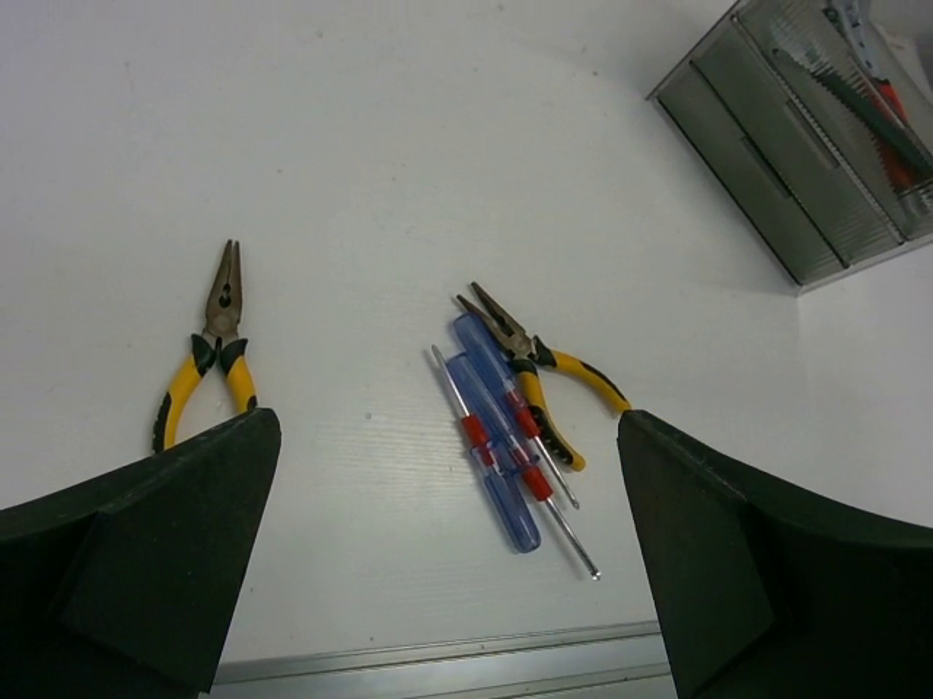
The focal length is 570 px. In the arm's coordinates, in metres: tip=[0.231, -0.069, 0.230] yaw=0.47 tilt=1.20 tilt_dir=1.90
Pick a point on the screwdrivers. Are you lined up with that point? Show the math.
Screwdrivers: at (496, 437)
Going straight down, the gripper lands at: (337, 484)
Gap right in the image ≈ 0.105 m
Gap up in the image ≈ 0.033 m
Image right, in the arm's axes = (cos(yaw), sin(yaw)) = (cos(0.47), sin(0.47)) = (0.892, 0.453)
Image up, in the arm's axes = (-sin(yaw), cos(yaw)) = (-0.453, 0.892)
Move = gap right × image right + gap up × image up = 0.105 × (0.892, 0.453) + 0.033 × (-0.453, 0.892) = (0.079, 0.077) m
New position = tip + move = (0.231, -0.069) + (0.079, 0.077) = (0.310, 0.008) m
Distance to move = √(0.079² + 0.077²) = 0.110 m
Lined up (within 0.02 m)? 0.110 ≥ 0.02, so no
